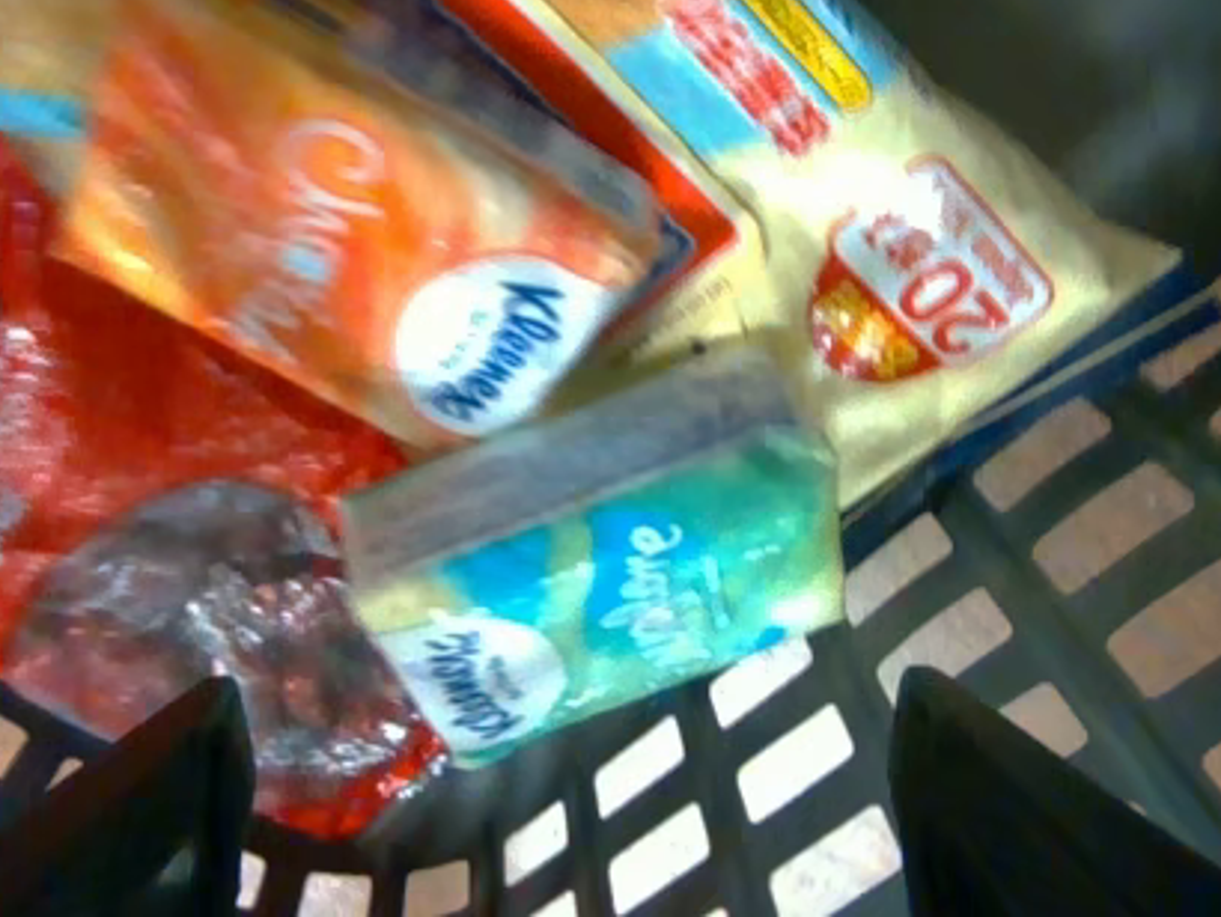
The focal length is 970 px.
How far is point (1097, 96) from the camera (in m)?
0.175
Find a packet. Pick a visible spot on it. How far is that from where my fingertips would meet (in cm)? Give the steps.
Where the fingertips would meet: pixel (570, 725), depth ≈ 9.5 cm
Packet: pixel (591, 558), depth ≈ 13.7 cm
Forward = object depth − fingertip depth = 13.7 − 9.5 = 4.2 cm
Right of the fingertips ≈ 0.3 cm
Down from the fingertips ≈ -0.9 cm
Distance = √(forward² + right² + down²) = √(4.2² + 0.3² + (-0.9)²) = 4.3 cm
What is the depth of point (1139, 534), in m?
0.154
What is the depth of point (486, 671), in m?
0.145
